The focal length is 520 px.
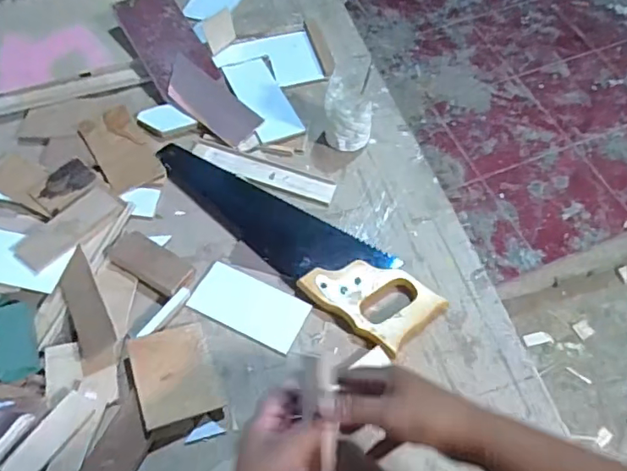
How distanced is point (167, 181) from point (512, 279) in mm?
878

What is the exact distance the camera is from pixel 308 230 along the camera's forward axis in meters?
0.64

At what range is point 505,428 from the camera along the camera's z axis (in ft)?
1.21

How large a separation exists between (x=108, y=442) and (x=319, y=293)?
0.846 ft

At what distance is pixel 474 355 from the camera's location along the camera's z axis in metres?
0.57

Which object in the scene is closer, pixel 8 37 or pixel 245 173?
pixel 245 173

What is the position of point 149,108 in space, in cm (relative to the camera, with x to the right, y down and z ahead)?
(-23.2, -17.9, 75.2)

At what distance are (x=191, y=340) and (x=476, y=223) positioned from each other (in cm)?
94.0

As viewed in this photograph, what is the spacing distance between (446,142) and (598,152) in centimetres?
41.1

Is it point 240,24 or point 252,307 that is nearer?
point 252,307

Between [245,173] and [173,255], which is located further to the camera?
[245,173]

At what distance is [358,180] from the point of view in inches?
27.31

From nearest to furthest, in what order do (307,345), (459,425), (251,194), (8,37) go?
(459,425) < (307,345) < (251,194) < (8,37)

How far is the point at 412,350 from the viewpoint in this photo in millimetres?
579

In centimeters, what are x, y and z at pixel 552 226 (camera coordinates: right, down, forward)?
(60.5, -2.2, 128.9)

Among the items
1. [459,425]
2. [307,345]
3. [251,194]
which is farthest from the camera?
[251,194]

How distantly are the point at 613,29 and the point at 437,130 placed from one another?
0.68 m

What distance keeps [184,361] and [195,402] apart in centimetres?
4.5

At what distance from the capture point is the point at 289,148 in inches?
28.37

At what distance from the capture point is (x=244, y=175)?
2.255 ft

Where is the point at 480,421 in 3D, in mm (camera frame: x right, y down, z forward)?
(121, 135, 375)

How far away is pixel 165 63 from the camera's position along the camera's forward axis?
0.77 metres

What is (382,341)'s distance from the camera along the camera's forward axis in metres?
0.56
